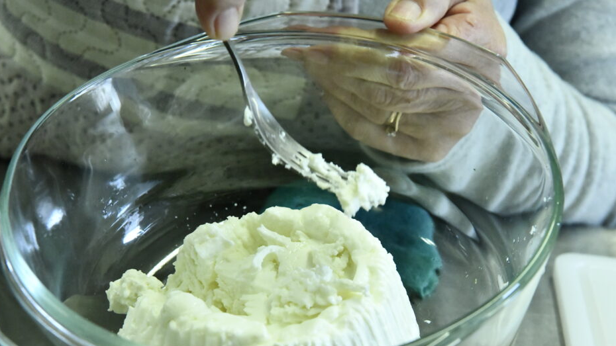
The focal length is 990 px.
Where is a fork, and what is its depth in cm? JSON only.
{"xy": [283, 138], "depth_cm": 48.7}
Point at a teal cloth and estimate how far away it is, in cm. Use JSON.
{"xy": [386, 227], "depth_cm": 48.9}
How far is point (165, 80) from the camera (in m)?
0.484
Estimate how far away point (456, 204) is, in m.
0.489
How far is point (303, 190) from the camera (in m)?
0.497
